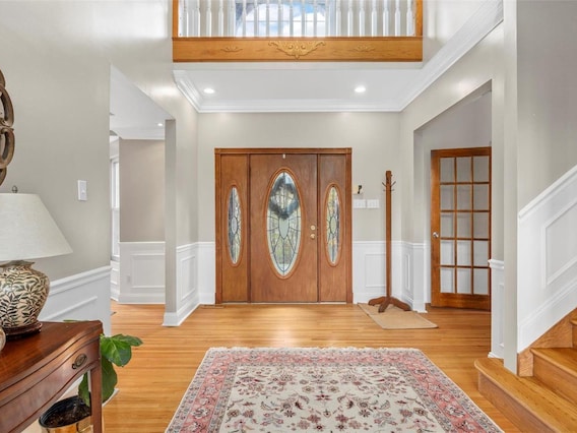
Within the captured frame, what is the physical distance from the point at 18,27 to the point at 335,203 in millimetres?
3603

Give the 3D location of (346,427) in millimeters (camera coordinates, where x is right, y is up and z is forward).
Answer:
(311, -1125, 1882)

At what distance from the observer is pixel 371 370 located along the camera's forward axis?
2.57m

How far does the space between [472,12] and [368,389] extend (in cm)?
285

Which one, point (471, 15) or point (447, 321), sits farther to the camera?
point (447, 321)

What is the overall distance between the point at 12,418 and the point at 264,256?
3663 millimetres

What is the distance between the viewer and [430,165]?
4.45 meters

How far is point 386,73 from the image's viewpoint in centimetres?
365

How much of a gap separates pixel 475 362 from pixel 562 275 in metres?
0.78

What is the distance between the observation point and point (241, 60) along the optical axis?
3.50 m

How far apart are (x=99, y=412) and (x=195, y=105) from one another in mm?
3629

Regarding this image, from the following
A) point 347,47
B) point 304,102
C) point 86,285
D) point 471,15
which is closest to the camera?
point 86,285

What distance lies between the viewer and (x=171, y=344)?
10.3 ft

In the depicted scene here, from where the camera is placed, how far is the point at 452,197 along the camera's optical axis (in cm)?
442

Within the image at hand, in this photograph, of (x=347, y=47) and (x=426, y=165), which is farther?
(x=426, y=165)

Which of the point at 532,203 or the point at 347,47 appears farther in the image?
the point at 347,47

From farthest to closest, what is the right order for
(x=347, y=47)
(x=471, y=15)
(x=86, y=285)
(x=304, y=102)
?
1. (x=304, y=102)
2. (x=347, y=47)
3. (x=471, y=15)
4. (x=86, y=285)

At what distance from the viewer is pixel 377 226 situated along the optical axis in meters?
4.57

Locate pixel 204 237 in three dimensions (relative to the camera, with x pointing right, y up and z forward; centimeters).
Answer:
(-108, -27, 452)

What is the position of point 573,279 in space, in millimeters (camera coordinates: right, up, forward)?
(1768, -388, 2207)

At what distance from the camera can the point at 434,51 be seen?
3290 millimetres

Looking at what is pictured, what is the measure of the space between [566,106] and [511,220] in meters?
0.78

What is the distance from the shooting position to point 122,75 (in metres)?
2.50
